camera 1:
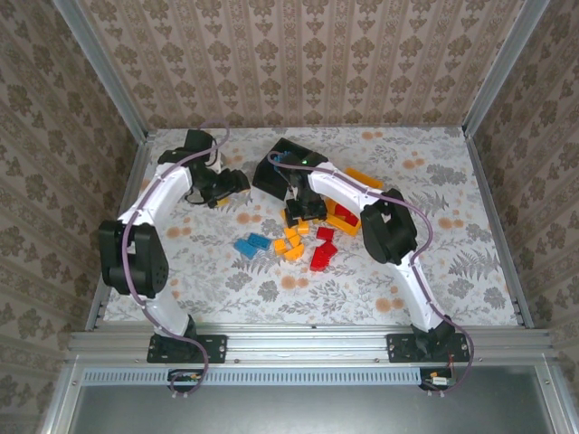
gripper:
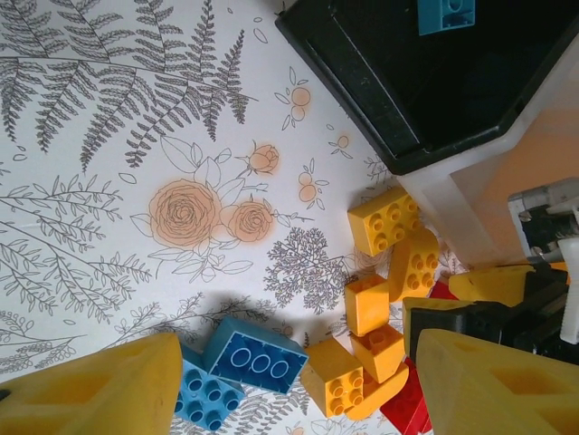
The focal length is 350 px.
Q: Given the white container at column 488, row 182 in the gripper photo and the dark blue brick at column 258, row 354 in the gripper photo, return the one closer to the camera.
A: the dark blue brick
